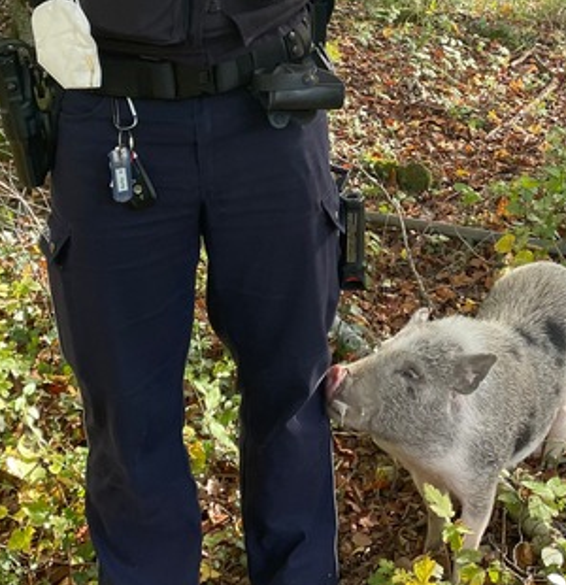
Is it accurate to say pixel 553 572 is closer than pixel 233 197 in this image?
No

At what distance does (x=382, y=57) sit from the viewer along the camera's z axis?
25.1 ft

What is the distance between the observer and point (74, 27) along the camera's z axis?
2465 millimetres

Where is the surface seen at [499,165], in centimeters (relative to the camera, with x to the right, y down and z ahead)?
(147, -86, 614)

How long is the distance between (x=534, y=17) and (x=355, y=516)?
18.6 ft

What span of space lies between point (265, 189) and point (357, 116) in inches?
164

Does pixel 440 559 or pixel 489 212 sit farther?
pixel 489 212

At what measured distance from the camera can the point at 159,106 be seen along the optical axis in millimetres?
2613

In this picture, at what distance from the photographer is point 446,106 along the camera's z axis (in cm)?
688

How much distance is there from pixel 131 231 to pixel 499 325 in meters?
1.73

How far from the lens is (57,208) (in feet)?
9.01

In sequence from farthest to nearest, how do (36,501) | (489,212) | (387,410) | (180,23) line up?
(489,212) > (36,501) > (387,410) > (180,23)

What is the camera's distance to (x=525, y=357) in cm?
360

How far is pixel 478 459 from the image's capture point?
3.37m

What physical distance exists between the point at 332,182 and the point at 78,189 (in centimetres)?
81

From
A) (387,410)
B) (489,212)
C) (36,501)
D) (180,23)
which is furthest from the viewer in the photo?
(489,212)

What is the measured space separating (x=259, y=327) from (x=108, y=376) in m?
0.48

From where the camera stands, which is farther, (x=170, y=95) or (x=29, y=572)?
(x=29, y=572)

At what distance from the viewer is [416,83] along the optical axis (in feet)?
23.7

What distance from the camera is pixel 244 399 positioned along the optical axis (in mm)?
3137

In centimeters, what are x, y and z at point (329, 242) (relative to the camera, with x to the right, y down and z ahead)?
(15, -16, 294)

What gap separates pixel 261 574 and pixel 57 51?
192cm

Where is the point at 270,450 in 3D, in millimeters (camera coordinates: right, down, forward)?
(-37, 534, 3102)
